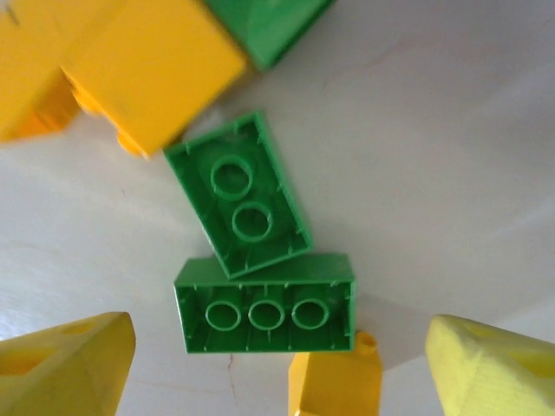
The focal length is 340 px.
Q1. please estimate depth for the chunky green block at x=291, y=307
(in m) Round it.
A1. Looking through the camera, the chunky green block at x=291, y=307 is about 0.12 meters away.

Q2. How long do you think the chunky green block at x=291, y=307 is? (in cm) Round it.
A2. End to end, the chunky green block at x=291, y=307 spans about 6 centimeters.

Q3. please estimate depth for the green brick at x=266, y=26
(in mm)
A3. The green brick at x=266, y=26 has a depth from the camera of 83 millimeters.

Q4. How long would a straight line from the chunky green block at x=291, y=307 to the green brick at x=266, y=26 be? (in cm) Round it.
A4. The 3D distance between the chunky green block at x=291, y=307 and the green brick at x=266, y=26 comes to 9 centimeters.

